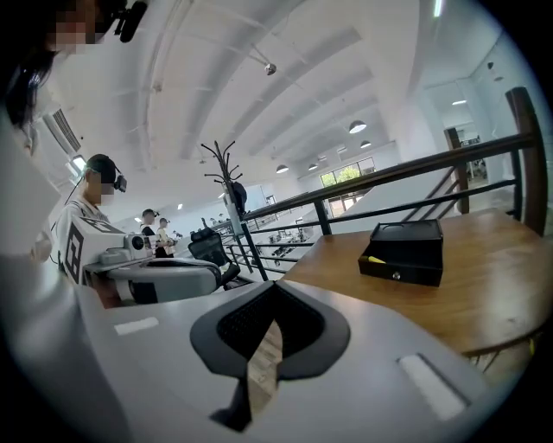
Tell me the distance between the camera and the point at (212, 124). Answer in m. 2.76
Distance from the point at (257, 163) to the point at (219, 140)? Answer in m. 1.91
Estimate how far from the lens the point at (327, 131) is. Answer in m. 4.14
How far is it from the point at (327, 131) over to the point at (341, 131)? Answer in m. 0.60
Camera distance of the point at (341, 131)? Answer in m. 4.12
What's the range from the camera to the point at (282, 120)? Answer in m. 3.47
